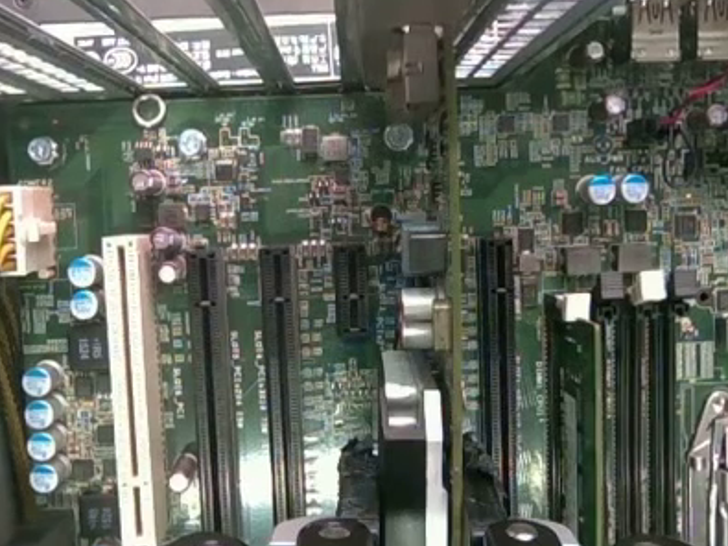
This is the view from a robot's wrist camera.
(1) From the camera, how far is the point at (491, 336) (millimeters)? Answer in JSON.
Solution: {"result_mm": 209}
(2) Where along the depth axis is the point at (277, 443), counting from the camera (millimeters)? Answer in JSON.
Solution: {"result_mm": 213}
(3) Determine the distance from the point at (612, 201) to the point at (697, 28). In millimeters, please. Answer in JSON.
Solution: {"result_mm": 51}
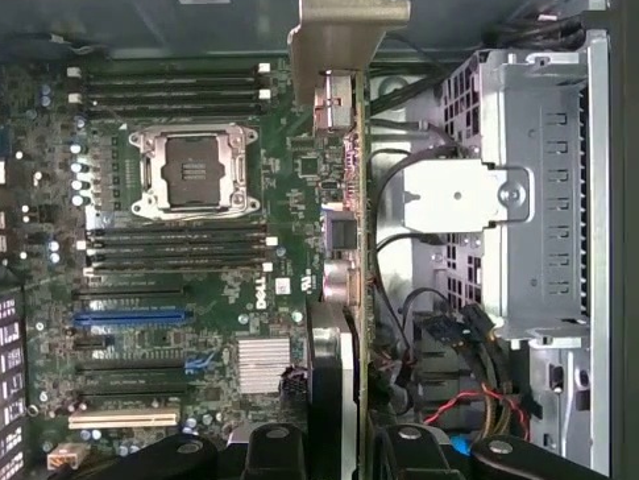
(4) From the camera, how far is the point at (453, 62) (millimeters)? Answer in JSON.
Solution: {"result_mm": 426}
(5) Where along the depth axis is the point at (622, 216), counting from the camera (millimeters)? Answer in JSON.
Solution: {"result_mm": 283}
(6) Determine the distance from the point at (153, 427) to the thin green-and-black gpu seen at (345, 16). In millimeters, please. Answer in JSON.
Solution: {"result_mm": 393}
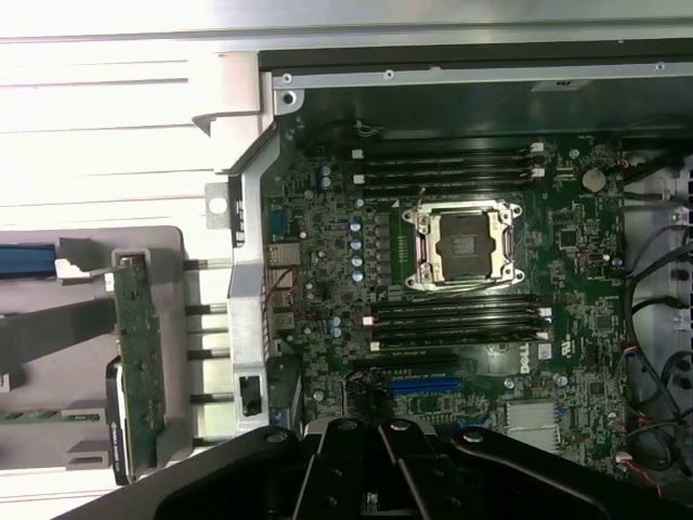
(7) From the camera, how far is the green gpu seen at (138, 352) (millimeters)? Answer in JSON.
Solution: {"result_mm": 312}
(8) Where along the depth axis is the case seen at (246, 325), counting from the camera (millimeters)? Answer in JSON.
Solution: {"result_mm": 208}
(9) Determine the distance from the green gpu seen at (138, 352) to the motherboard seen at (455, 359). In millimeters, please. Answer in JSON.
Solution: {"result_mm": 251}
